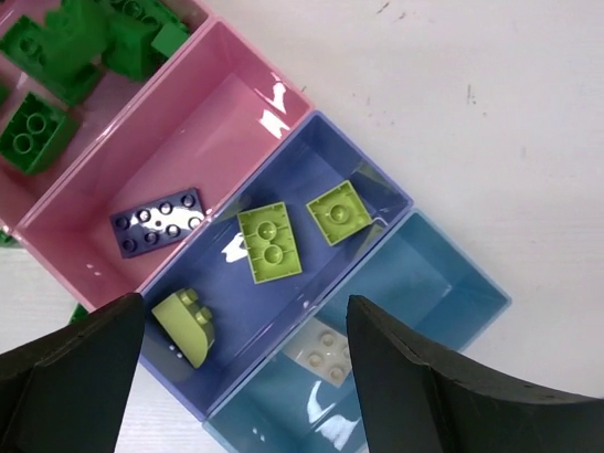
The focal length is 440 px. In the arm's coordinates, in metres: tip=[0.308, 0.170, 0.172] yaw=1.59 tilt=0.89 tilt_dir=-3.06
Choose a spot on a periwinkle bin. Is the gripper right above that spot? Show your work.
Periwinkle bin: at (254, 314)
Where the gripper would land: (267, 282)
Error right in the picture ~ -0.009 m
Error up in the picture ~ -0.023 m
Picture right, in the arm's axes = (cos(yaw), sin(yaw)) = (cos(1.59), sin(1.59)) = (-0.019, 1.000)
Picture up, in the arm's axes = (-sin(yaw), cos(yaw)) = (-1.000, -0.019)
Move = error right * picture right + error up * picture up = -0.009 * (-0.019, 1.000) + (-0.023) * (-1.000, -0.019) = (0.023, -0.009) m
Target = tip + move = (0.308, 0.170) + (0.023, -0.009) = (0.331, 0.161) m
Distance to move = sqrt(0.023**2 + (-0.009)**2) = 0.025 m
Lined up (within 0.02 m)? 0.025 >= 0.02, so no
